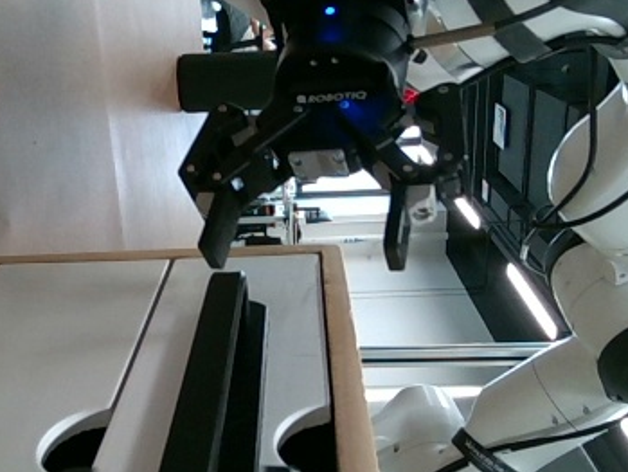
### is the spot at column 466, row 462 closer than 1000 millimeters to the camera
yes

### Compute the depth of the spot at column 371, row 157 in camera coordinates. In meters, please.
Somewhere near 0.369 meters.

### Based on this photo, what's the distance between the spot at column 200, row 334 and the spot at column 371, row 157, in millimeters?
approx 167 millimeters

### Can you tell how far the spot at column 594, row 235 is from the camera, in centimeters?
Roughly 60.7 centimeters.

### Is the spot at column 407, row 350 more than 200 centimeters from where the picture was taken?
no

